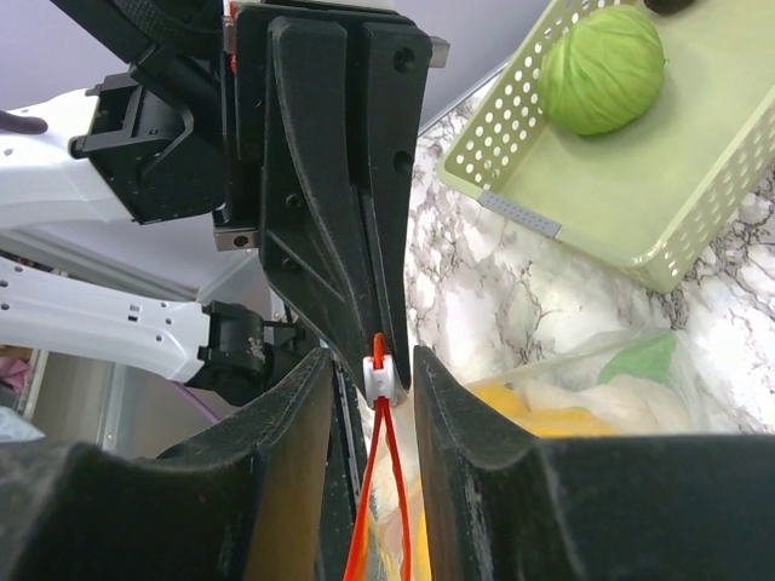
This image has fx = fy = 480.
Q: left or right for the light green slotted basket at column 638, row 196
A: Right.
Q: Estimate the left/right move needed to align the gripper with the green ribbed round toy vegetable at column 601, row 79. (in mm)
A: 169 millimeters right.
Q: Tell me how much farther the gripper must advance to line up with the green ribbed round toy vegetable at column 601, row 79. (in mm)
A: About 274 millimeters.
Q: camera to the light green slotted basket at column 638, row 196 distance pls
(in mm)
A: About 383 millimeters.
